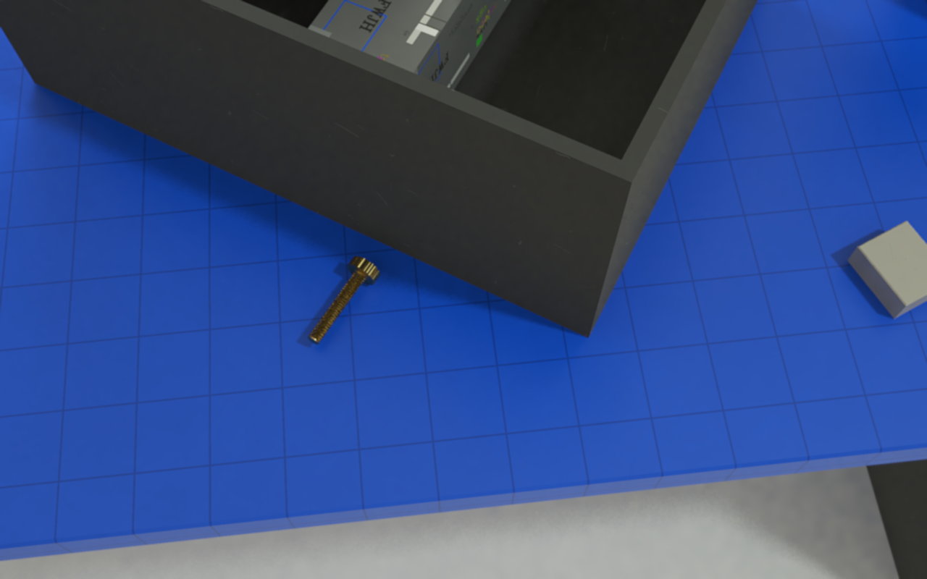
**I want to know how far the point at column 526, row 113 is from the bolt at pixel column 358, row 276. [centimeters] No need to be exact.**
16

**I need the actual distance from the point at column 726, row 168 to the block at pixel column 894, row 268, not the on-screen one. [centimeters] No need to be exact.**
12

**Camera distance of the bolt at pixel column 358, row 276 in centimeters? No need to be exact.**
60

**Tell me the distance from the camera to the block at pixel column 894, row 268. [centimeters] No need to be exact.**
59

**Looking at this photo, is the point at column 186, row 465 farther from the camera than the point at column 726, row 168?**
No.

